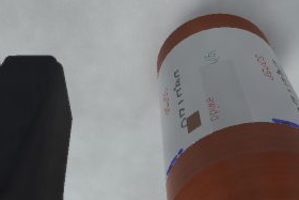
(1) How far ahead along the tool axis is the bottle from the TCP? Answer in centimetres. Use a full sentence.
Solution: Moving straight along its axis, the tool tip reaches the level of the bottle after 2.0 centimeters.
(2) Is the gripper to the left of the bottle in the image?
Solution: Yes.
